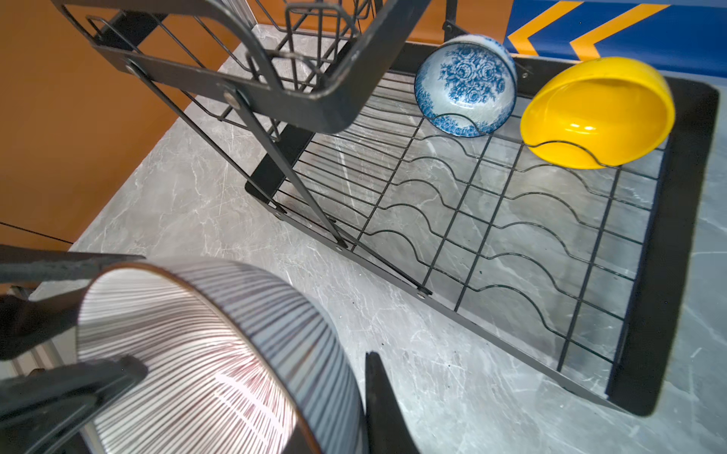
**Question:** Is the spot at pixel (535, 206) more than 0.16 metres from where the picture was taken?
**Answer:** yep

**Question:** What is the distance between the camera and the spot at pixel (352, 417)? Measure in m. Number only.
**Answer:** 0.061

**Question:** what is distance of the spot at pixel (652, 49) to the camera
Measure in m. Number only.
**Answer:** 0.329

